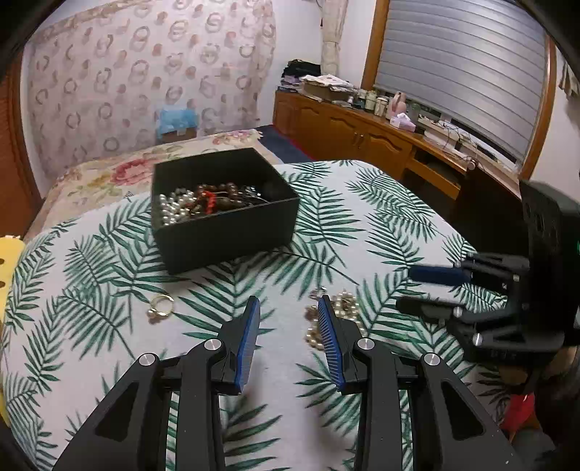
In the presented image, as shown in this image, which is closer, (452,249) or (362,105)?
(452,249)

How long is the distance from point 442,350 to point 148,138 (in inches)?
86.42

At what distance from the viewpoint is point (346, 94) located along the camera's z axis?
1.422m

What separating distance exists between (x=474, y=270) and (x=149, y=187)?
0.997m

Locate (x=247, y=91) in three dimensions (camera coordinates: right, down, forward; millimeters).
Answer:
(-396, -1446, 1686)

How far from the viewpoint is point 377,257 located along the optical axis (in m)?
0.235

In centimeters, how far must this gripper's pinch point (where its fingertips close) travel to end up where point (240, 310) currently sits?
5.8

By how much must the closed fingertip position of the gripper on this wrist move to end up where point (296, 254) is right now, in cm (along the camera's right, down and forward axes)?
(0.7, -2.7, 9.2)

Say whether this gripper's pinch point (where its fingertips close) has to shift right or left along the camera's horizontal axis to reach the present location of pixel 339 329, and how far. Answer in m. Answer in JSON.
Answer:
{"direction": "right", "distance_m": 0.021}

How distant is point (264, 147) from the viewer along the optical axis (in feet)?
3.792

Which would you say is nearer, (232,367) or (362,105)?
(232,367)

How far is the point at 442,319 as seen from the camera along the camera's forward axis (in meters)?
0.119

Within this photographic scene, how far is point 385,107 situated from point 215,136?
1.227m

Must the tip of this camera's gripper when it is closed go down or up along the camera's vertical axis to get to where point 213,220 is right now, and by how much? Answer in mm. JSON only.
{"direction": "up", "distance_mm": 55}

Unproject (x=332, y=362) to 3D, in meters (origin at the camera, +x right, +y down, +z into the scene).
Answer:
(0.017, 0.046, 0.079)

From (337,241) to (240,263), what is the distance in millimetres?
109

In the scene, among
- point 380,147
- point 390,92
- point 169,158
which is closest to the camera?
point 169,158

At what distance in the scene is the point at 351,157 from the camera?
4.714 feet

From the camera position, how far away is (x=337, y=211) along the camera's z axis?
28.6 centimetres

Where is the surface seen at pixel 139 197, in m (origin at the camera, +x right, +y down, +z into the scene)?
(-0.207, -0.068, 0.252)

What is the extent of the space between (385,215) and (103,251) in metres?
0.365

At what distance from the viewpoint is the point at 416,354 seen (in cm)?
15.6

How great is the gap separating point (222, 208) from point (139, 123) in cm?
196.7

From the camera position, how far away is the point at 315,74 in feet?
5.279

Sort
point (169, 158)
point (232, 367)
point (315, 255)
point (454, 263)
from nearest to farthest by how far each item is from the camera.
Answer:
point (232, 367)
point (315, 255)
point (454, 263)
point (169, 158)

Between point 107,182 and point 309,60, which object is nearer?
point 107,182

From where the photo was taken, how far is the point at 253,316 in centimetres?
10.2
